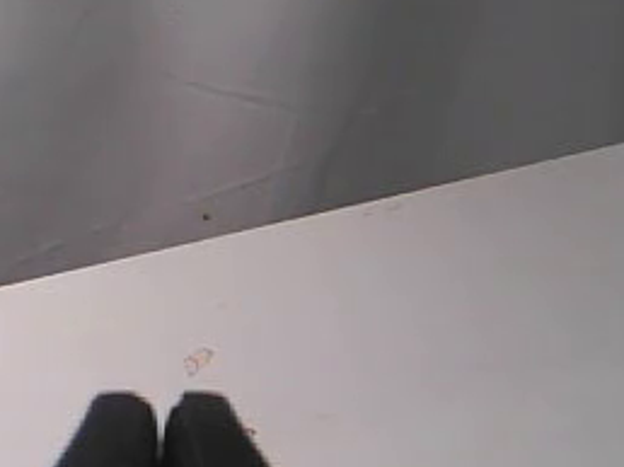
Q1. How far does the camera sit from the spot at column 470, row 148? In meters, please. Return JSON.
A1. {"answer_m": 1.055}

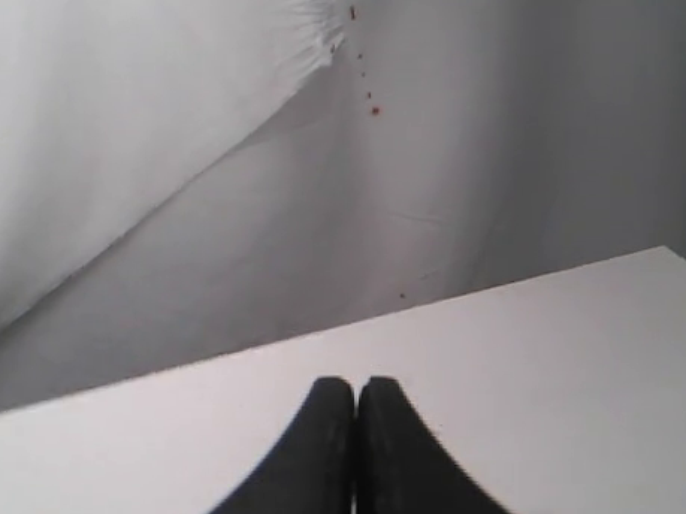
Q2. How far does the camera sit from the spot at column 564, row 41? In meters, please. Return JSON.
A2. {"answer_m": 0.926}

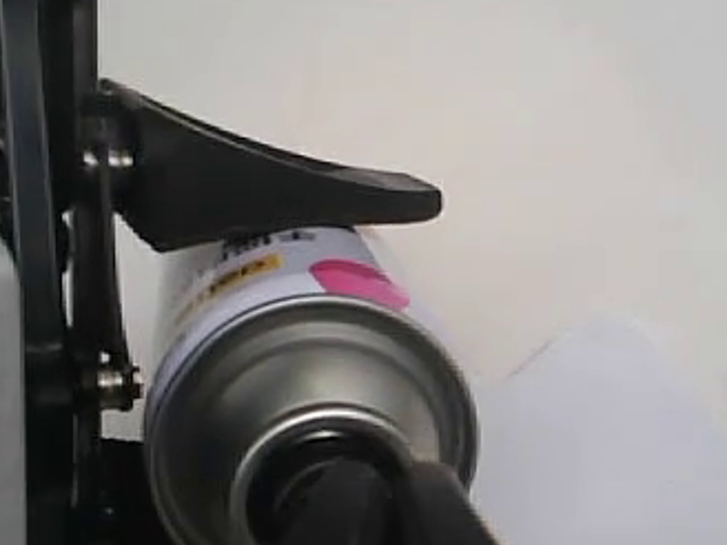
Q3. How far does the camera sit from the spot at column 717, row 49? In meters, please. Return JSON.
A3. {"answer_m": 0.425}

